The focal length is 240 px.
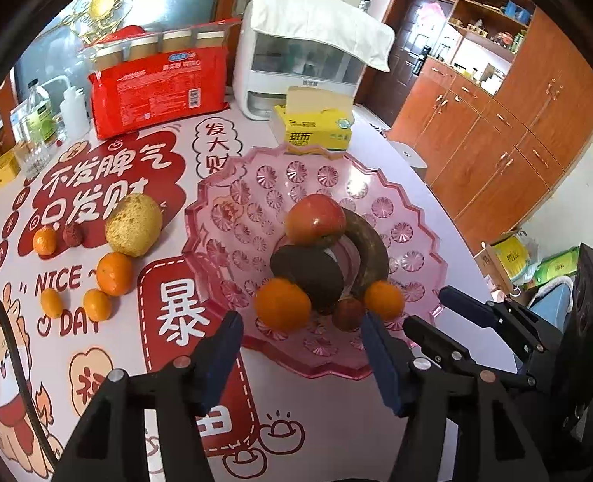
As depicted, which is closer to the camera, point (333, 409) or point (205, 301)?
point (205, 301)

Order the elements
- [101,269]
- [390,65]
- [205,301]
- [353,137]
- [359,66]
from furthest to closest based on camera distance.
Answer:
[390,65] → [353,137] → [359,66] → [101,269] → [205,301]

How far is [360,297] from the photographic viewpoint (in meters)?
0.23

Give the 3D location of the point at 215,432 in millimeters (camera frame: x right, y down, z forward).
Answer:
(-73, 168, 152)

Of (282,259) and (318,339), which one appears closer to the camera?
(318,339)

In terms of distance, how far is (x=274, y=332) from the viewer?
173 millimetres

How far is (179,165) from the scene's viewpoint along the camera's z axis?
0.33 metres

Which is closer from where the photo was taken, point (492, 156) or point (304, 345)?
point (304, 345)

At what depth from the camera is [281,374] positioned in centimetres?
19.9

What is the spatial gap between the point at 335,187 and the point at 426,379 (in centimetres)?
28.2

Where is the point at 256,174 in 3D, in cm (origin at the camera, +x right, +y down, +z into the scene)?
(-4.8, -8.0, 27.5)

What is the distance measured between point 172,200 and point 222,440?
28.7 centimetres

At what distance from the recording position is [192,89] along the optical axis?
0.37m

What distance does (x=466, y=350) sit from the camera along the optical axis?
109 millimetres

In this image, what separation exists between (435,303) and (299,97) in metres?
0.40

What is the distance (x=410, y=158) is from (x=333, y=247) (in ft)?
4.05

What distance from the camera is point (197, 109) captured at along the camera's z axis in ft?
1.35

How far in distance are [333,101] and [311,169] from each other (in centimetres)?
19.8

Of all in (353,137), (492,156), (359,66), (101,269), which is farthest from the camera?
(492,156)

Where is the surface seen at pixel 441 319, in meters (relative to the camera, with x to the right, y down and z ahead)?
(0.200, 0.105, 0.273)

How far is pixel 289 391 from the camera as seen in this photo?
191mm

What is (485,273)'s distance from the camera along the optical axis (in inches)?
44.10

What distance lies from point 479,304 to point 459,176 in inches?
68.19
